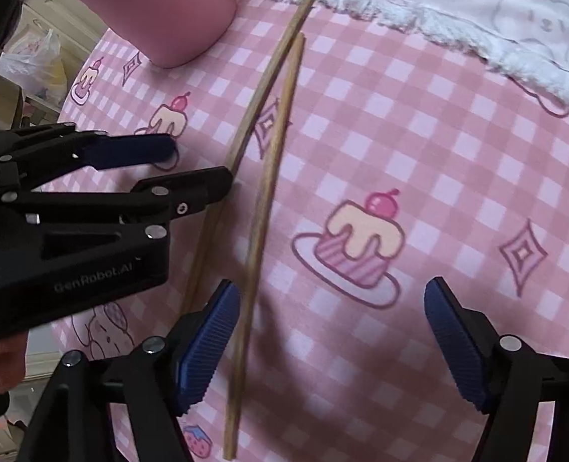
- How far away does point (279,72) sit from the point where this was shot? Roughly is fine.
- about 158 mm
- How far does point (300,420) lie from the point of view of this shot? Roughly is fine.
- about 136 mm
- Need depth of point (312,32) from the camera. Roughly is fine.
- about 155 mm
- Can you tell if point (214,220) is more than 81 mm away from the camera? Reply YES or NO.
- YES
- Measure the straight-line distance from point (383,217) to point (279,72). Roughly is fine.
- about 99 mm
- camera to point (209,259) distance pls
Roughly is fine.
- about 161 mm
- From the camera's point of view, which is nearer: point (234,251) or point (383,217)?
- point (383,217)
